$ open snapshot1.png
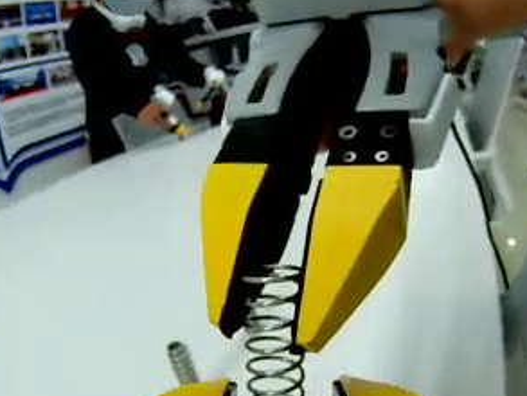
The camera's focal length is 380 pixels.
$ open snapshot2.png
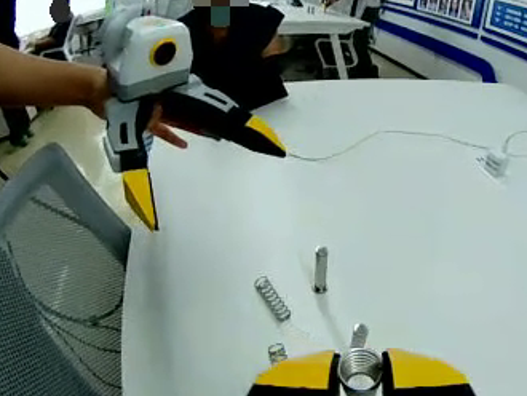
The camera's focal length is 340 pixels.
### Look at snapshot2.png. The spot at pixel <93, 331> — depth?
32.2 cm

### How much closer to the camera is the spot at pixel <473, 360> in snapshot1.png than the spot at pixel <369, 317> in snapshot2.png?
6.6 cm

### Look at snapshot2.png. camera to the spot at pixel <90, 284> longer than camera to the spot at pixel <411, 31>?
no

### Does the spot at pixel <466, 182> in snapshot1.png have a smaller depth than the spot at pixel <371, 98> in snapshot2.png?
yes

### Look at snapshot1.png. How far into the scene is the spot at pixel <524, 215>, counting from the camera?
197.1 cm

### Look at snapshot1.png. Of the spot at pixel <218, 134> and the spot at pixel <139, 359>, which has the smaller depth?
the spot at pixel <139, 359>

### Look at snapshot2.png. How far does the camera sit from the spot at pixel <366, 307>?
31.6 cm

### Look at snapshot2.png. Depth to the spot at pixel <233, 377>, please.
27.0 cm

